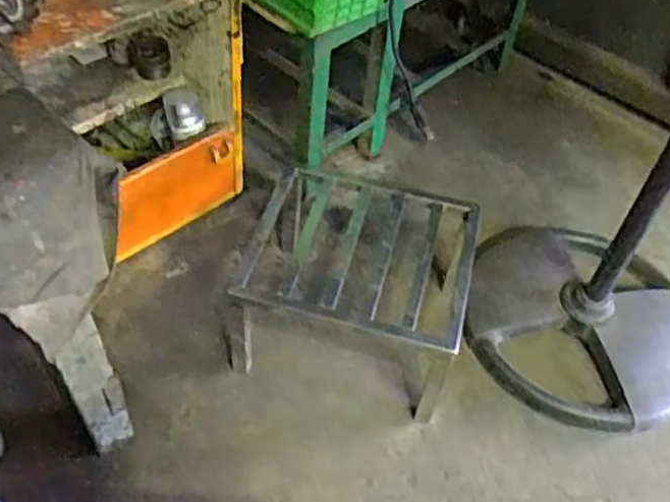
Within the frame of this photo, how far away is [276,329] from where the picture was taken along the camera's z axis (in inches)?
49.91

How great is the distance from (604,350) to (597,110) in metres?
0.72

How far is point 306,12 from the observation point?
44.40 inches

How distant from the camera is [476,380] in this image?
1.22 m

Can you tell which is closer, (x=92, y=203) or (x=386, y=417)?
(x=92, y=203)

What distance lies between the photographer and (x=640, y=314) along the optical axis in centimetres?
127.2

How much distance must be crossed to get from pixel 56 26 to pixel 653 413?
108.0cm

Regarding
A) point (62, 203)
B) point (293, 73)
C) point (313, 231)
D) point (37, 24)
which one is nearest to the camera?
point (62, 203)

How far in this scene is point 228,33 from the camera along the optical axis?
4.007 ft

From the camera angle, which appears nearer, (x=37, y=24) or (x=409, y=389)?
(x=37, y=24)

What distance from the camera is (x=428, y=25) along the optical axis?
179.1 cm

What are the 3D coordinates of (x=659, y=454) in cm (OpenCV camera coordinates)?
(51.1, 32.0, 116.7)

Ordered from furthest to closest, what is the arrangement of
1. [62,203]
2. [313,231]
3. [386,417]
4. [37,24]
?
[313,231], [386,417], [37,24], [62,203]

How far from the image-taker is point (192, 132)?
4.416 ft

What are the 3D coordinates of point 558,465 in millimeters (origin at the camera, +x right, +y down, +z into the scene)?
(348, 334, 1150)

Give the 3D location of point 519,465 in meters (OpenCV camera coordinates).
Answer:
(0.288, 0.335, 1.151)

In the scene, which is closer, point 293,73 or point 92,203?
point 92,203

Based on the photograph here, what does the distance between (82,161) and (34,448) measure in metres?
0.51

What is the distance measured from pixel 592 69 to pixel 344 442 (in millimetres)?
1099

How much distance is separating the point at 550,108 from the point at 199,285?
2.997 feet

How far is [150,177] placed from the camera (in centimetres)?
123.1

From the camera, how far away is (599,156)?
1672 mm

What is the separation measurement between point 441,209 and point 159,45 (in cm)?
64.1
